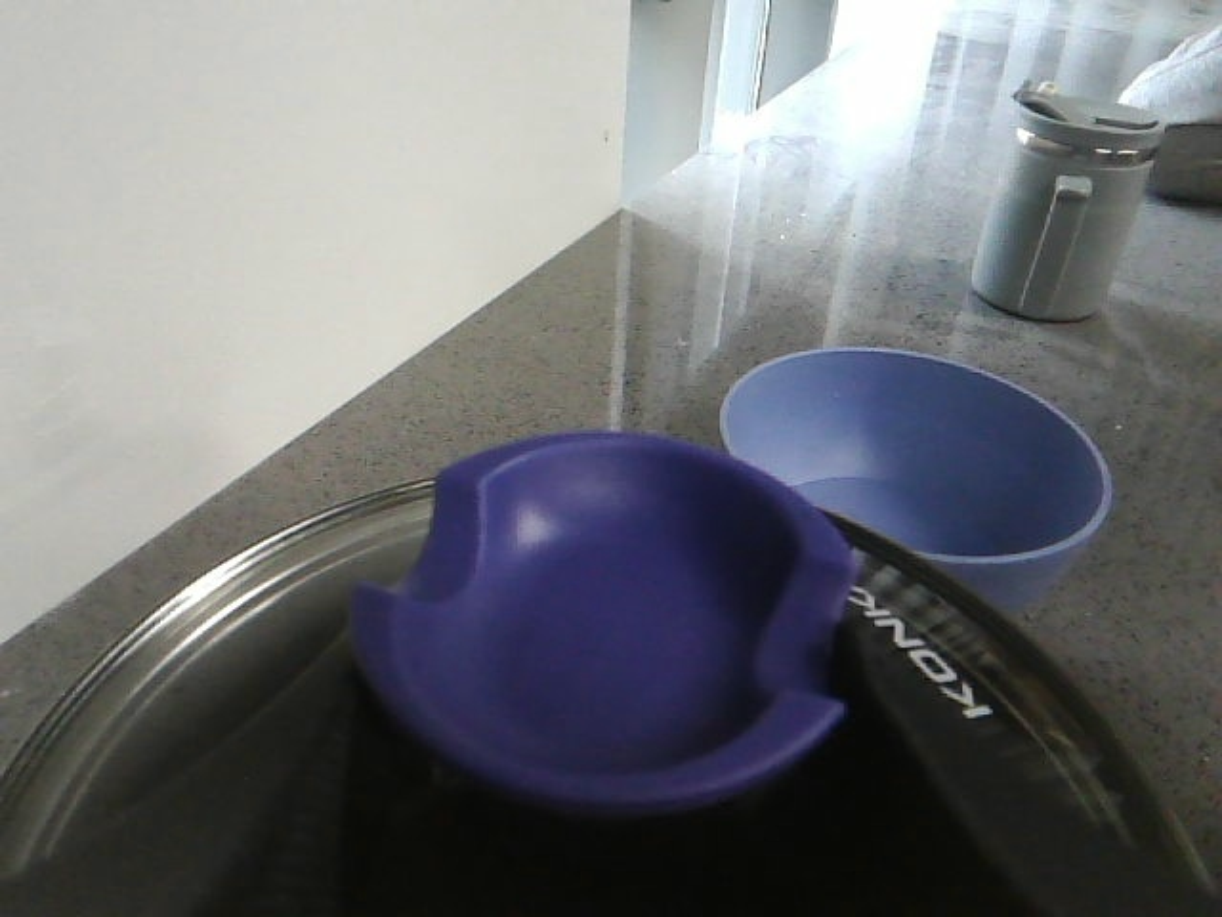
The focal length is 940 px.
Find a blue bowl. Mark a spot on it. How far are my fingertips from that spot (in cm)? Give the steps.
Where the fingertips would meet: at (608, 688), depth ≈ 11.6 cm
Blue bowl: at (604, 635), depth ≈ 11.4 cm
Forward = object depth − fingertip depth = 11.4 − 11.6 = -0.2 cm
Right of the fingertips ≈ -0.1 cm
Down from the fingertips ≈ -0.7 cm
Straight-line distance = √(forward² + right² + down²) = √((-0.2)² + (-0.1)² + (-0.7)²) = 0.7 cm
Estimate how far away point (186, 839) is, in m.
0.08
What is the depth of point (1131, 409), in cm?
53.0
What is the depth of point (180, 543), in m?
0.39
